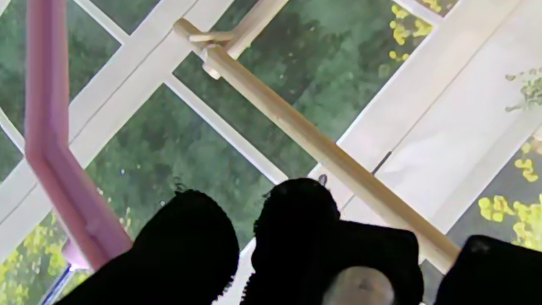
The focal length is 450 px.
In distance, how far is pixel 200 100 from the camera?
0.52 metres

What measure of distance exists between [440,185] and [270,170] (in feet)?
0.55

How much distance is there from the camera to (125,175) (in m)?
0.52

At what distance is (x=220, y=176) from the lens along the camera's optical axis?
48.5 centimetres

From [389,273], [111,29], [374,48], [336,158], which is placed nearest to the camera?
[389,273]

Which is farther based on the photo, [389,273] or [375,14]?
[375,14]

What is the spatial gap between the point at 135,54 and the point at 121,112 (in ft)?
0.23

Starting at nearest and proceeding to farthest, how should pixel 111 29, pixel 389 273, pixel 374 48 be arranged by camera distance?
1. pixel 389 273
2. pixel 374 48
3. pixel 111 29

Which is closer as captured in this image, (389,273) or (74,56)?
(389,273)

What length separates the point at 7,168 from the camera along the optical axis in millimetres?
585

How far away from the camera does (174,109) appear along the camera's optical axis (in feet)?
1.73

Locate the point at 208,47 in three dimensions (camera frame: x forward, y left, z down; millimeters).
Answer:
(354, 45, -77)

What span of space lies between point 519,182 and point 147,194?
0.38 m

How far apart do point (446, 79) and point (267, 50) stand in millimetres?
188

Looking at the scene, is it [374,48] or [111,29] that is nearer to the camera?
[374,48]

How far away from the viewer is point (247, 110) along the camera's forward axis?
0.50 metres

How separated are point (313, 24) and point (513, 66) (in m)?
0.20

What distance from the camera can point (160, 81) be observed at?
1.779ft

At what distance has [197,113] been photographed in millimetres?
516

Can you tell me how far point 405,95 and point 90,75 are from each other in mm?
375

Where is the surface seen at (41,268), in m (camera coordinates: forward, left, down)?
(0.525, 0.263, 0.135)

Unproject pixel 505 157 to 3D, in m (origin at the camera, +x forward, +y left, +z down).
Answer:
(0.400, -0.214, 0.005)

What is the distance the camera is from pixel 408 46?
0.46 metres
